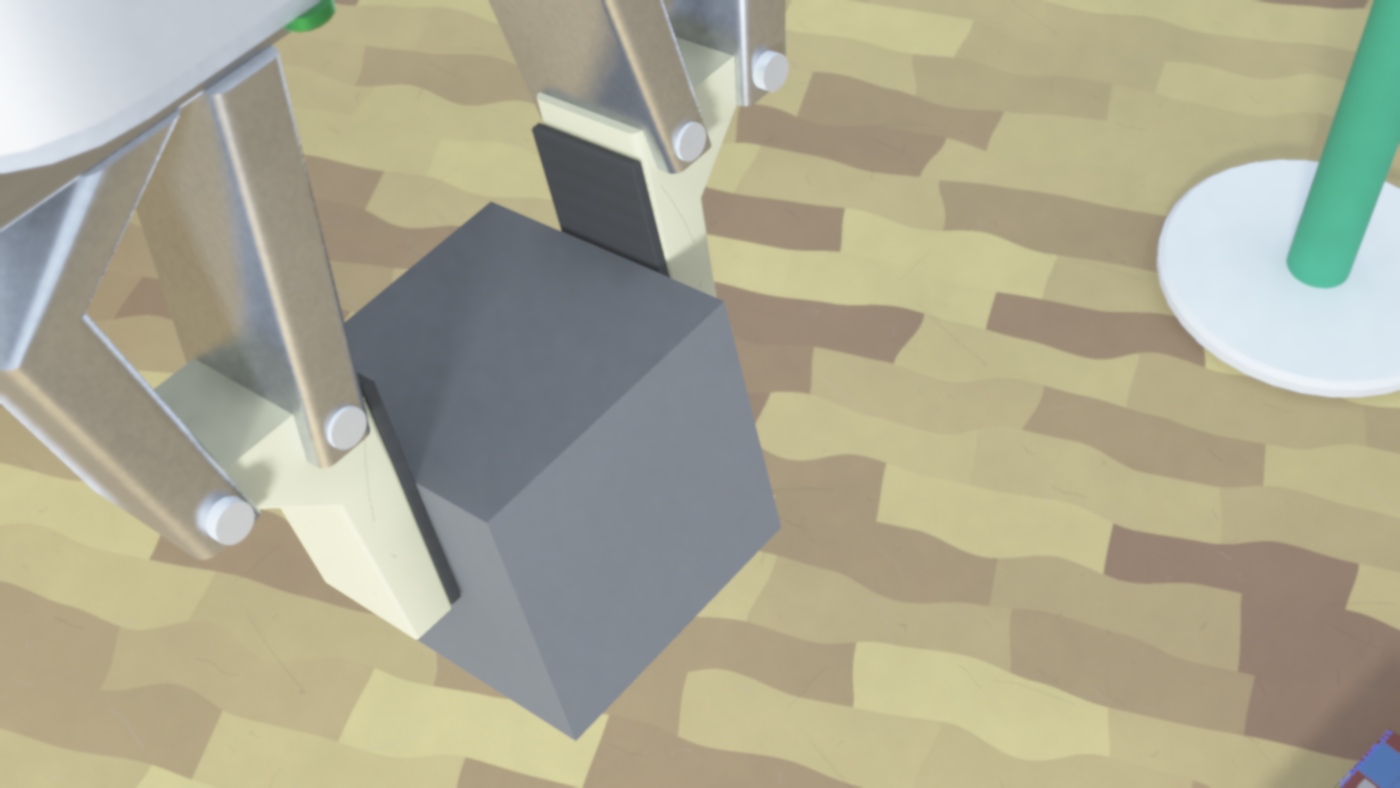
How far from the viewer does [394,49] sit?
2.609 feet

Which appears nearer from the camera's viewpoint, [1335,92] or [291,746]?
[291,746]

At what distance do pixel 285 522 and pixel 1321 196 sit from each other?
1.217 feet

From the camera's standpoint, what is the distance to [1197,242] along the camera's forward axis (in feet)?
2.34

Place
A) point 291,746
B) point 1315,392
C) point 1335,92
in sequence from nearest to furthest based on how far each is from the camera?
point 291,746
point 1315,392
point 1335,92

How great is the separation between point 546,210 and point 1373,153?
0.30 meters

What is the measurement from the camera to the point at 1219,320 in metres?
0.69

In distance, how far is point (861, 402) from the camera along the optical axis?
0.68m

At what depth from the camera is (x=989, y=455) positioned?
2.173ft

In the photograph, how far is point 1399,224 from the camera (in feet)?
2.36

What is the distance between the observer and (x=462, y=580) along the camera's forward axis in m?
0.22

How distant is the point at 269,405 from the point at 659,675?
0.42m

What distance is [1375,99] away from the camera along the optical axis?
0.63 metres

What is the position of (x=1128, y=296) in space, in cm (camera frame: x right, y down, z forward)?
(15.6, -3.6, 70.8)

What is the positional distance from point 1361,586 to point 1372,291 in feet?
0.41

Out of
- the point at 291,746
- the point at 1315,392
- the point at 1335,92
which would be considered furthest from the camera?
the point at 1335,92

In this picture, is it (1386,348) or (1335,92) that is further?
(1335,92)

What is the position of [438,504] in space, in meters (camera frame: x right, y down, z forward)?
(-0.028, 0.012, 0.209)

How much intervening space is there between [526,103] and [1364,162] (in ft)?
1.05

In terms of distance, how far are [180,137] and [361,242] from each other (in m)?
0.56

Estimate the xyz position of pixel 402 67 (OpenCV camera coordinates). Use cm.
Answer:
(-12.1, -13.3, 78.8)

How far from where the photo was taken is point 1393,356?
680 millimetres
